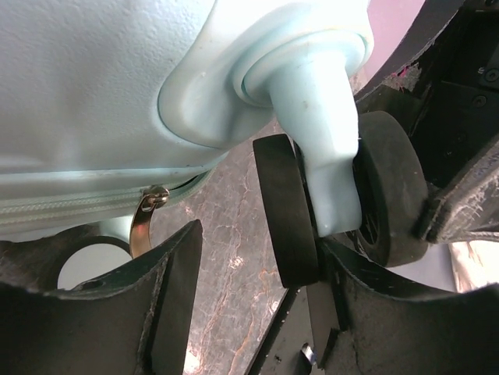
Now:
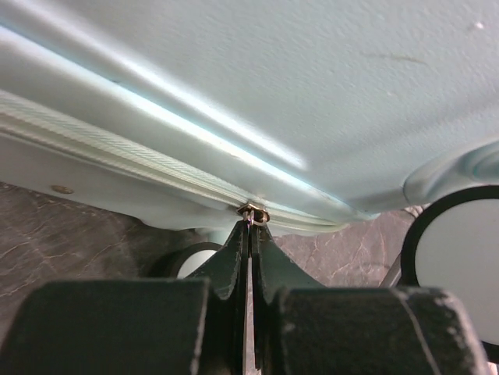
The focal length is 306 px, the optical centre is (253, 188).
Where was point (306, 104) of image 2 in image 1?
out of view
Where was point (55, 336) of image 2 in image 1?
on the gripper
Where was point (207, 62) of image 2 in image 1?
out of view
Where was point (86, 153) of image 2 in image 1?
out of view
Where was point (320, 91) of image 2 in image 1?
out of view
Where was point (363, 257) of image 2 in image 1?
hidden
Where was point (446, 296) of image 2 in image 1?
on the gripper
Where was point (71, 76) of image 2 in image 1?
out of view
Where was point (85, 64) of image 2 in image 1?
out of view
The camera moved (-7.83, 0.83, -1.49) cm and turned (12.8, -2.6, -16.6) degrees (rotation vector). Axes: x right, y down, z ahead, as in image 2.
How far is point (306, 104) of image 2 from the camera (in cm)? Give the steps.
Match in image 1: out of view, so can't triangulate
Estimated depth ≈ 8.6 cm
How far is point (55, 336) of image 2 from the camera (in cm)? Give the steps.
Match in image 1: it moves with the camera, so can't triangulate
Estimated depth ≈ 3.0 cm
